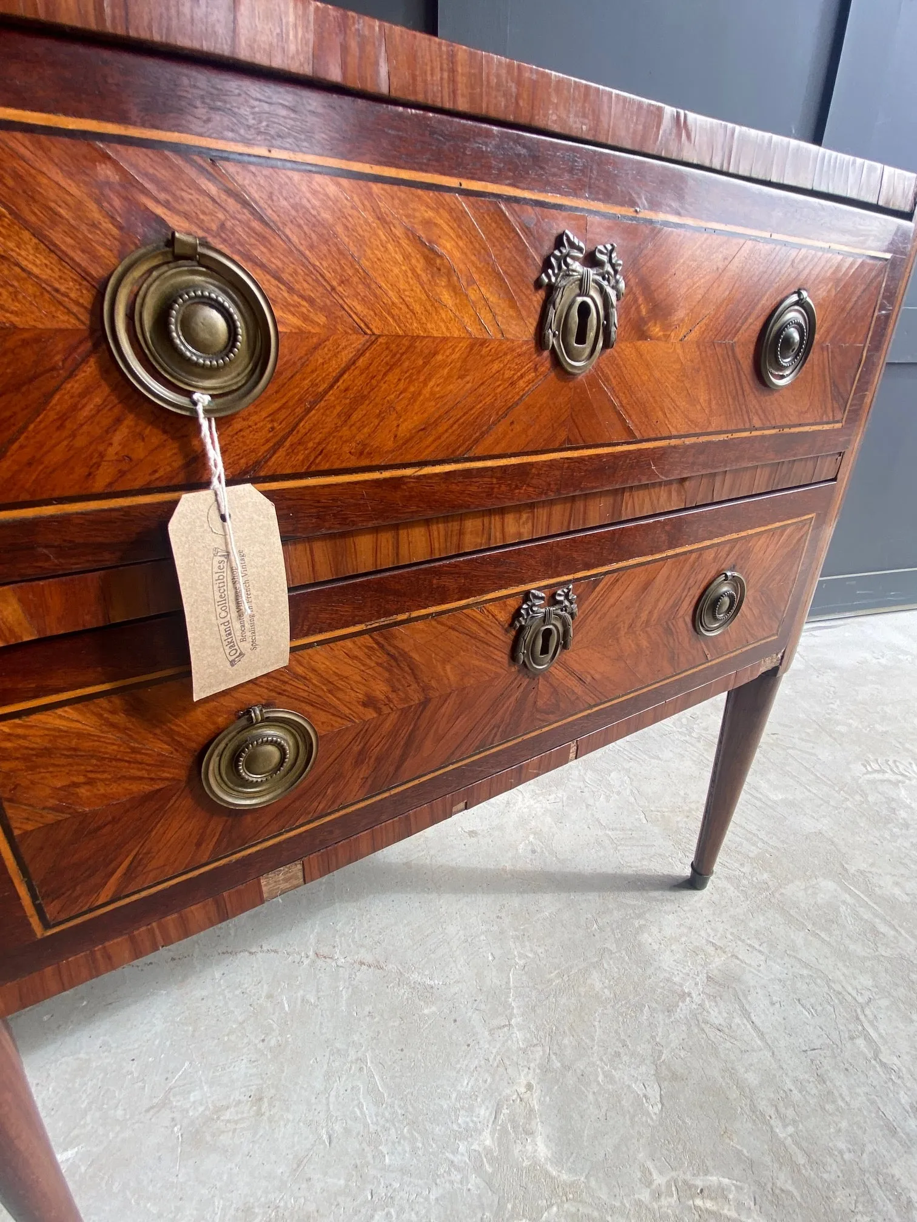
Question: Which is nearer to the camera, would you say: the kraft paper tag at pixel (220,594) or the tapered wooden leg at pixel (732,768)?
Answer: The kraft paper tag is in front.

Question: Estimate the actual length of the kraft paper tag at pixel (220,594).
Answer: That's around 4 inches.

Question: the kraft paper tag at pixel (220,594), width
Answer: It measures about 2 inches.

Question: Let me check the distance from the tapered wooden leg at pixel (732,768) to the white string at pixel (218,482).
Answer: That's roughly 26 inches.

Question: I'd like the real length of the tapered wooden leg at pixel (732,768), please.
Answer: I make the tapered wooden leg at pixel (732,768) about 9 inches.

